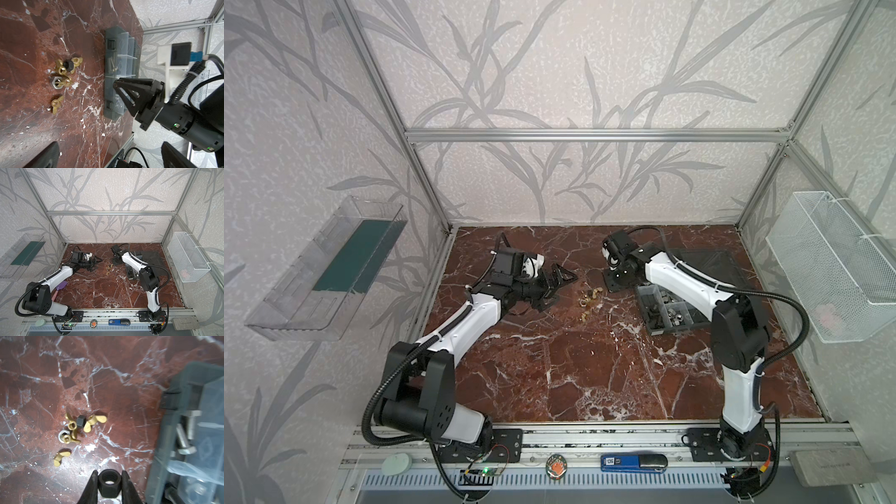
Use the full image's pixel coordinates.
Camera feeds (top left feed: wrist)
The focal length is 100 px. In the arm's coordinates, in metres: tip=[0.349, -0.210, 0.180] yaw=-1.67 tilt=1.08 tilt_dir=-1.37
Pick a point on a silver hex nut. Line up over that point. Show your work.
Silver hex nut: at (53, 81)
Spot straight below the gripper: (27, 111)
Gap right in the picture ≈ 0.043 m
Gap up in the picture ≈ 0.044 m
Picture right, in the arm's axes = (cos(yaw), sin(yaw)) = (cos(-1.67), sin(-1.67)) = (-0.099, -0.995)
Picture up, in the arm's axes = (-sin(yaw), cos(yaw)) = (0.995, -0.099)
Move = gap right × picture right + gap up × picture up = 0.043 × (-0.099, -0.995) + 0.044 × (0.995, -0.099) = (0.040, -0.047) m
New position = tip + move = (0.349, -0.210) + (0.040, -0.047) = (0.389, -0.257) m
Distance to move = √(0.040² + (-0.047)²) = 0.062 m
Lined up already (within 0.02 m)? 0.062 ≥ 0.02, so no
